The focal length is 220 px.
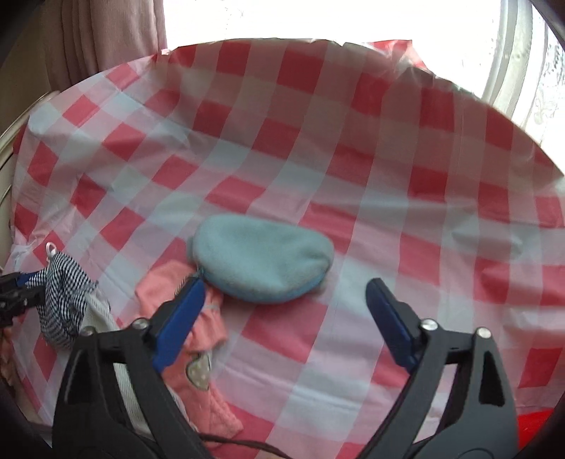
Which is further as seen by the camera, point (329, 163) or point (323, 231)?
point (329, 163)

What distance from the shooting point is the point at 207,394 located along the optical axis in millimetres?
105

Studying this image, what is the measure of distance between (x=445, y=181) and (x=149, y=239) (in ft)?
1.206

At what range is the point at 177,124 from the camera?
0.301 m

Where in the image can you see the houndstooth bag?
(64, 293)

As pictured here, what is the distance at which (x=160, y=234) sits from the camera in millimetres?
210

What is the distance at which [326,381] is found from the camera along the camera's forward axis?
0.128 meters

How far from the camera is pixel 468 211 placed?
209 millimetres

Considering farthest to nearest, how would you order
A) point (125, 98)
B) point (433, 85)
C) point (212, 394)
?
1. point (125, 98)
2. point (433, 85)
3. point (212, 394)

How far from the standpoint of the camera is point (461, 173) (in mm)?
213

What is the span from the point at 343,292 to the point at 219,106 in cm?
30.9

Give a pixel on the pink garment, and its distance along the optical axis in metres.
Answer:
[198,339], 0.124 metres

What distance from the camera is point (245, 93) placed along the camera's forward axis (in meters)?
0.283

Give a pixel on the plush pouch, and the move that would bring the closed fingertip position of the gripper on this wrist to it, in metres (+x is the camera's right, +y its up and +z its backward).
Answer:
[261,261], offset (-0.019, 0.004, -0.036)

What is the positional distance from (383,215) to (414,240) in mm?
46

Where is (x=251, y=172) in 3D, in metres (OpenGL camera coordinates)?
(-0.045, 0.062, -0.277)

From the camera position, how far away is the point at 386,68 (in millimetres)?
202

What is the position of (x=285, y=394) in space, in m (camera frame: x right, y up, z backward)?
(0.000, -0.127, -0.122)

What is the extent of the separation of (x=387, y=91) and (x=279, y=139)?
0.541 ft

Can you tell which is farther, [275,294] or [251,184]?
[251,184]
